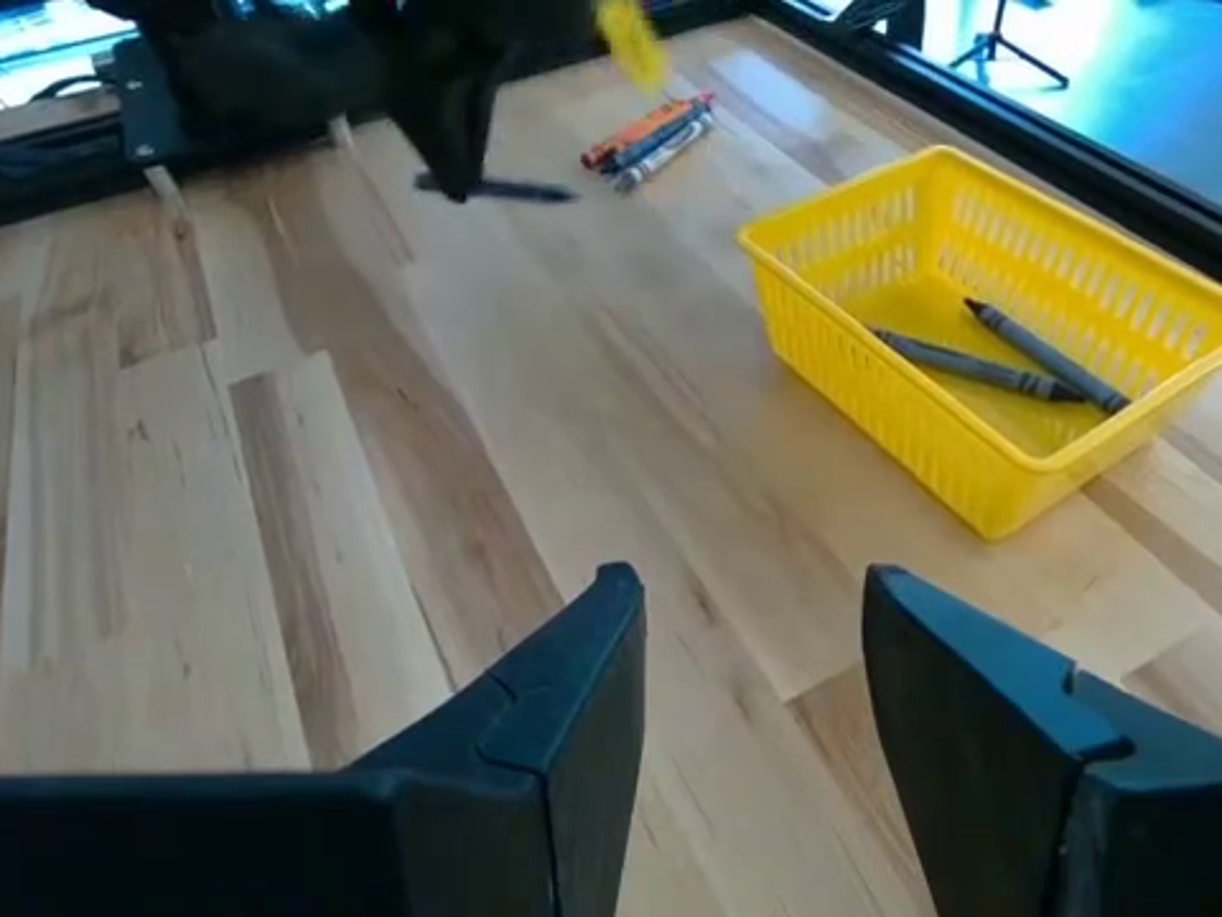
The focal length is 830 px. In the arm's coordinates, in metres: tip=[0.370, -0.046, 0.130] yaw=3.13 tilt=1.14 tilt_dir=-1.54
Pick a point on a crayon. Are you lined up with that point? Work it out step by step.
Crayon: at (1098, 393)
Where the gripper would land if lowered vertically: below the picture
Offset right in the picture: about 0.134 m
Offset up in the picture: about 0.175 m
Picture right, in the arm's axes = (cos(yaw), sin(yaw)) = (cos(3.13), sin(3.13)) = (-1.000, 0.012)
Picture up, in the arm's axes = (-sin(yaw), cos(yaw)) = (-0.012, -1.000)
Move = offset right * picture right + offset up * picture up = 0.134 * (-1.000, 0.012) + 0.175 * (-0.012, -1.000) = (-0.136, -0.173) m
Target = tip + move = (0.370, -0.046) + (-0.136, -0.173) = (0.234, -0.219) m
Length of the move = sqrt((-0.136)^2 + (-0.173)^2) = 0.220 m
Lined up (within 0.02 m)? 0.220 >= 0.02, so no
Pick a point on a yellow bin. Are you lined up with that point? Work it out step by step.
Yellow bin: at (930, 233)
Where the gripper would land if lowered vertically: below the picture
Offset right in the picture: about 0.085 m
Offset up in the picture: about 0.263 m
Picture right, in the arm's axes = (cos(yaw), sin(yaw)) = (cos(3.13), sin(3.13)) = (-1.000, 0.012)
Picture up, in the arm's axes = (-sin(yaw), cos(yaw)) = (-0.012, -1.000)
Move = offset right * picture right + offset up * picture up = 0.085 * (-1.000, 0.012) + 0.263 * (-0.012, -1.000) = (-0.088, -0.262) m
Target = tip + move = (0.370, -0.046) + (-0.088, -0.262) = (0.282, -0.308) m
Length of the move = sqrt((-0.088)^2 + (-0.262)^2) = 0.276 m
Lined up (within 0.02 m)? 0.276 >= 0.02, so no
